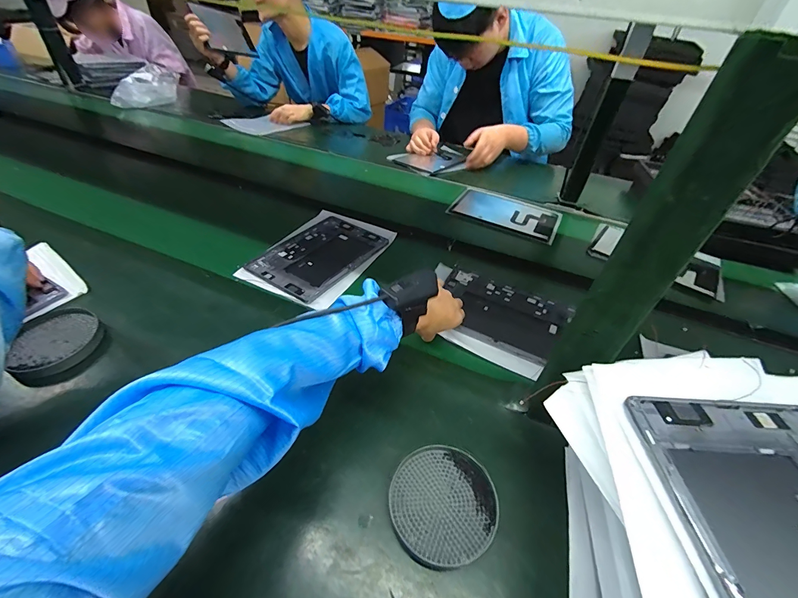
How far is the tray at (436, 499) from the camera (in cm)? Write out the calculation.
Edges: (443, 444), (443, 569)
Actual size ~ 13.6 cm
Size in pixels = 569 - 444 = 125 px
Focal length ~ 350 px
Distance = focal length * actual size / size in pixels = 350 * 13.6 / 125 = 38.1 cm
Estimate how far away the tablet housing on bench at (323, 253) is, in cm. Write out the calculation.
Edges: (233, 274), (394, 233)
Actual size ~ 33.7 cm
Size in pixels = sqrt((394 - 233)**2 + (274 - 233)**2) = 166 px
Distance = focal length * actual size / size in pixels = 350 * 33.7 / 166 = 71.1 cm
